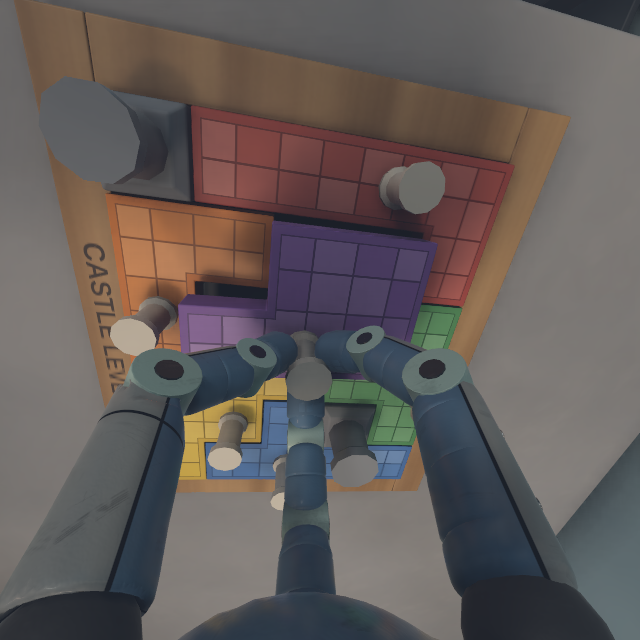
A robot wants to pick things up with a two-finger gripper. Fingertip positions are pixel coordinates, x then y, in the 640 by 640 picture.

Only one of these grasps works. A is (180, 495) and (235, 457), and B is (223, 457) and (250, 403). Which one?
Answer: B

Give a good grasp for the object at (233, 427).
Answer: [[199, 425], [263, 434]]

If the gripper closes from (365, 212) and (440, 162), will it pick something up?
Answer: Yes

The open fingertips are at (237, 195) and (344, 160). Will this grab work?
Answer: No

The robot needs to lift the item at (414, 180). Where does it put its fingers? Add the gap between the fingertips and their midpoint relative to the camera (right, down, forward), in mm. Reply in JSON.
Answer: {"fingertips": [[397, 234], [407, 137]], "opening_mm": 43, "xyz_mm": [40, -64, 137]}

